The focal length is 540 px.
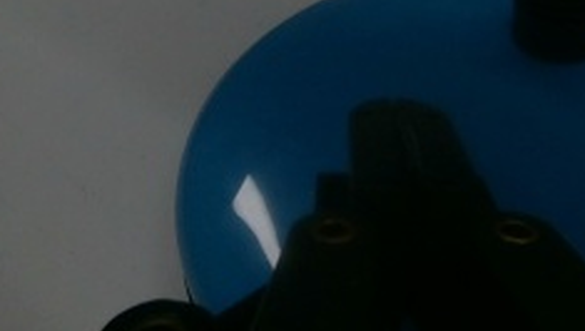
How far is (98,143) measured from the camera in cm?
17.7

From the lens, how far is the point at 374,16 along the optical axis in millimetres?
149

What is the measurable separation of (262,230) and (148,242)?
5.4cm

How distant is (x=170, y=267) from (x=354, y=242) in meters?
0.086

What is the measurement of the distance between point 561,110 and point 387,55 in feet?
0.148

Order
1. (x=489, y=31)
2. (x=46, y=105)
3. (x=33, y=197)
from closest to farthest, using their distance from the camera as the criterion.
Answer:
(x=489, y=31)
(x=33, y=197)
(x=46, y=105)

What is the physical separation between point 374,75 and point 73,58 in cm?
12.6

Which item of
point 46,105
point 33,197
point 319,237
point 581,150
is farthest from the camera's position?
point 46,105

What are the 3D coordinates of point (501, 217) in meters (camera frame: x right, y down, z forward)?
(0.029, 0.007, 0.072)

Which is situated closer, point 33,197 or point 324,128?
point 324,128

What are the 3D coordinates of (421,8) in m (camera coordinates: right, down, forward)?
(0.037, -0.044, 0.148)

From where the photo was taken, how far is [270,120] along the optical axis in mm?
133

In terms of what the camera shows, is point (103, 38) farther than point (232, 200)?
Yes

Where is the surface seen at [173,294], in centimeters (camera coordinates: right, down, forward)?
(-2.9, 3.2, 14.0)

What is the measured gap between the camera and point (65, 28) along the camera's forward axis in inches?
8.70

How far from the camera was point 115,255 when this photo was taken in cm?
15.0

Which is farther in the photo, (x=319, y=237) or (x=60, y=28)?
(x=60, y=28)

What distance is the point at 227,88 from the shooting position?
0.143 metres

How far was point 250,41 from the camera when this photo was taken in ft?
0.643

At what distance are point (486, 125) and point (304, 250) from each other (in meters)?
0.068

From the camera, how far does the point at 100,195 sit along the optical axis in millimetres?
164

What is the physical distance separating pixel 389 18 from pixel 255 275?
3.37 inches

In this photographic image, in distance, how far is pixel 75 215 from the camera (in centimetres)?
16.1
